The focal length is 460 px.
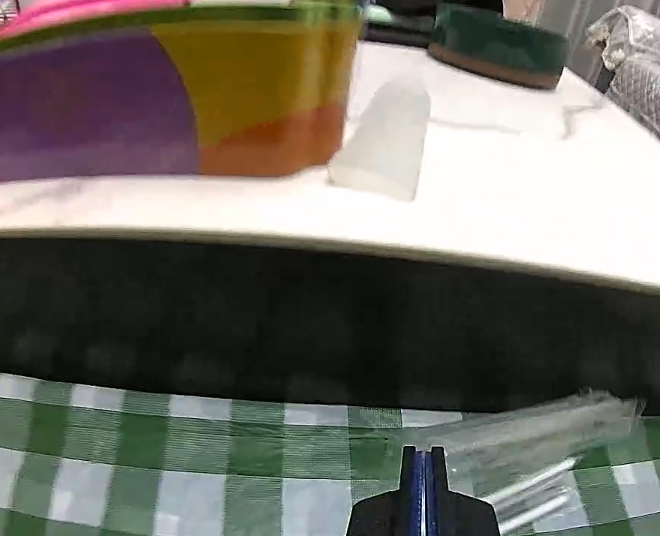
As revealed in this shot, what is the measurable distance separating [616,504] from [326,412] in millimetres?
157

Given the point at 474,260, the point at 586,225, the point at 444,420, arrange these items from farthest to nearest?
the point at 444,420
the point at 586,225
the point at 474,260

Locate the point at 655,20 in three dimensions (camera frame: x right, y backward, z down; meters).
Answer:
(1.025, -1.128, -0.921)

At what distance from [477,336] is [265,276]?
89 millimetres

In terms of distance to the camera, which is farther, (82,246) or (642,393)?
(642,393)

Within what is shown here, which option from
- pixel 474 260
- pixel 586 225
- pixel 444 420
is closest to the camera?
pixel 474 260

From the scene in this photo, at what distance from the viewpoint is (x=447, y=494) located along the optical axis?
0.299ft

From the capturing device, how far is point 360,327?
185 millimetres

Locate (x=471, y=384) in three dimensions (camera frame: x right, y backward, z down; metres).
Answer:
(0.065, -0.203, 0.054)

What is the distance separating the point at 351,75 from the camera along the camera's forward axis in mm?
191

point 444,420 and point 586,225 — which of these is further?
point 444,420

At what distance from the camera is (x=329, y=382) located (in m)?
0.207

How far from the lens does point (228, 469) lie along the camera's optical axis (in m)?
0.192

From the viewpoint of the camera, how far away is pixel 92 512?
0.168 meters

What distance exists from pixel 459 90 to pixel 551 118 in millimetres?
76

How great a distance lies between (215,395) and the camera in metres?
0.218

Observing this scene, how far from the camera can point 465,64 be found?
0.398m

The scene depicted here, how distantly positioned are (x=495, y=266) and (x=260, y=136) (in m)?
0.104

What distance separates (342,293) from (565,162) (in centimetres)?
16.9

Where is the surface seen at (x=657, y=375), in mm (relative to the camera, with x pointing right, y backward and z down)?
(171, -194, 52)

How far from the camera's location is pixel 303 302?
17.9 cm

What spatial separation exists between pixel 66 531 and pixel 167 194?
15.2 centimetres

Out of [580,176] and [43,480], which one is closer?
[43,480]
